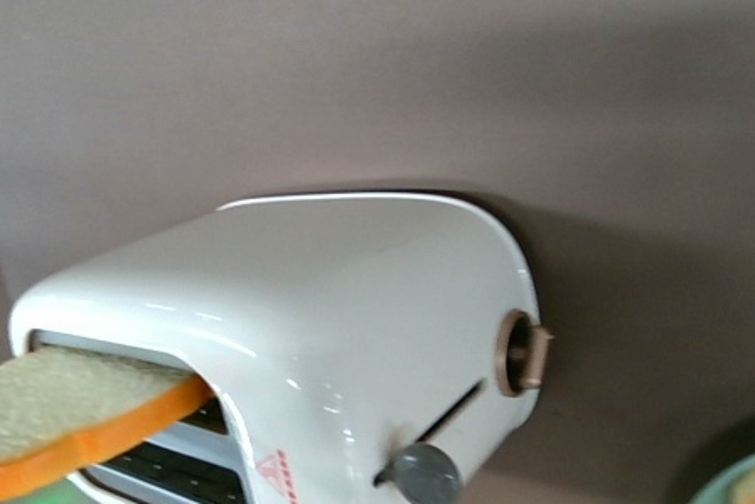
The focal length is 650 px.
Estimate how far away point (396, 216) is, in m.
0.298
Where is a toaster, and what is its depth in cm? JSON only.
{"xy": [359, 327], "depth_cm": 22.5}
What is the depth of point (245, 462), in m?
0.246
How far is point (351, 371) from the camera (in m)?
0.215
